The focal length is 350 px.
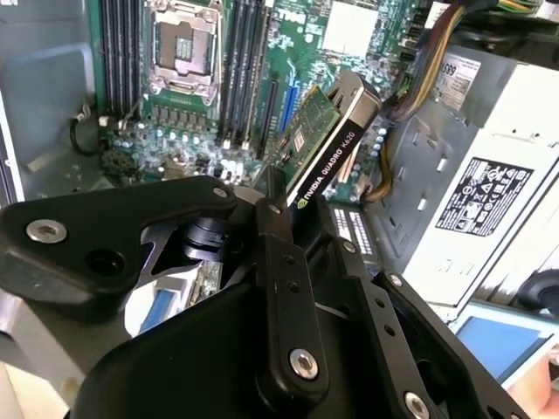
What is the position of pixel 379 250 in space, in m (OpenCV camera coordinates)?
(0.108, 0.044, 0.371)

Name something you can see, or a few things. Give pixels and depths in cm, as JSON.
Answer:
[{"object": "gpu", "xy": [327, 131], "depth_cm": 13.0}]

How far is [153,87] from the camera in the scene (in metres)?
0.365

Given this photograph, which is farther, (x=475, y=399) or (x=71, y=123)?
(x=71, y=123)

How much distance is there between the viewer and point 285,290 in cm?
8.0

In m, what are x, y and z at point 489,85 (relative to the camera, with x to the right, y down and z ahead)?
(0.150, -0.088, 0.244)

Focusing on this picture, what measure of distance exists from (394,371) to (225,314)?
3.7cm

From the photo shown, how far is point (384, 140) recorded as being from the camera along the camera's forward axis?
1.305 ft

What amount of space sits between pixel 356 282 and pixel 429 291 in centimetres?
26.0

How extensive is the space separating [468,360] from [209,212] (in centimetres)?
7.9

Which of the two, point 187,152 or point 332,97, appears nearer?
point 332,97

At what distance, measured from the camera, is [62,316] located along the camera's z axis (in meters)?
0.064

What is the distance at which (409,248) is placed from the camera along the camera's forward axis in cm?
31.0

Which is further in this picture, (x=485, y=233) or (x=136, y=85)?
(x=136, y=85)

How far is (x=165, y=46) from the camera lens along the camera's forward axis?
13.53 inches

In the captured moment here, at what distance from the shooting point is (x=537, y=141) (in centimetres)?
24.5

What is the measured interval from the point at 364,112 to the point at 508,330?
589 millimetres

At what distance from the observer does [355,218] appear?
420 millimetres
